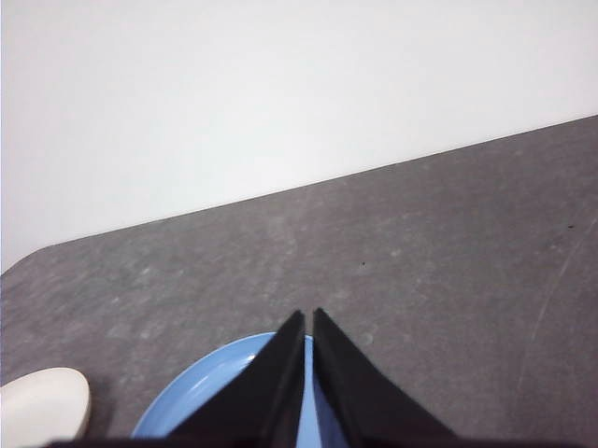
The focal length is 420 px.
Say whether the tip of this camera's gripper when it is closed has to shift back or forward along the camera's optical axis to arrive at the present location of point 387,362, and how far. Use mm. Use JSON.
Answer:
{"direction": "forward", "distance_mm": 250}

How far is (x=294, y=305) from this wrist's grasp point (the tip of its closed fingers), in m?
0.369

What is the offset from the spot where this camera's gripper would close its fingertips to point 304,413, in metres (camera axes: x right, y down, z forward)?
(-0.003, 0.129, 0.226)

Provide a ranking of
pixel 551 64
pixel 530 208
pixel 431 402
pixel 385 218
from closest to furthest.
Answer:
pixel 431 402 < pixel 530 208 < pixel 385 218 < pixel 551 64

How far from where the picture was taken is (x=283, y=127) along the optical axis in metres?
0.740

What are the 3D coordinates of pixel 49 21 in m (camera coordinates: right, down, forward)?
(-0.424, -0.333, 0.697)

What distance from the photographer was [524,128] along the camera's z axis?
0.690m

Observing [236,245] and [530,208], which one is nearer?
[530,208]

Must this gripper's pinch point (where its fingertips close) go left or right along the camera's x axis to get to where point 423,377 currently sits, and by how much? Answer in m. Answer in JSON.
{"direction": "right", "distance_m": 0.096}

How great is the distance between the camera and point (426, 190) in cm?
62.8

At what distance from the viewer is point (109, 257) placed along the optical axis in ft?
2.596

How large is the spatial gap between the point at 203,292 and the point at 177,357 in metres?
0.116

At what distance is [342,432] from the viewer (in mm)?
78

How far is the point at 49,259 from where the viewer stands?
0.885 m

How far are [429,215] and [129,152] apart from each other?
0.568 metres

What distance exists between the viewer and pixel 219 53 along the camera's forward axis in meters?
0.690

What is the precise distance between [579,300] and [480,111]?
1.331 ft

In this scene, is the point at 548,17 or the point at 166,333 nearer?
the point at 166,333

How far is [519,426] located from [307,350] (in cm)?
17.4

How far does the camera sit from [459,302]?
0.409m

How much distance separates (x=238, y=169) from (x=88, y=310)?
34.4 centimetres

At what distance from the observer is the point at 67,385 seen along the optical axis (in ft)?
1.500

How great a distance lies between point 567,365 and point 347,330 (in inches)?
7.41

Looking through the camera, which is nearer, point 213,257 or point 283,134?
point 213,257

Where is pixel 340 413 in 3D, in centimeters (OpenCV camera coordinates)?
(0.6, 3.5, 7.8)

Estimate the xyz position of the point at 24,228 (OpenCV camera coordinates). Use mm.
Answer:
(-620, 12, 932)

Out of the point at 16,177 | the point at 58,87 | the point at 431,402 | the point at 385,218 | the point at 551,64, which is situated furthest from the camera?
the point at 16,177
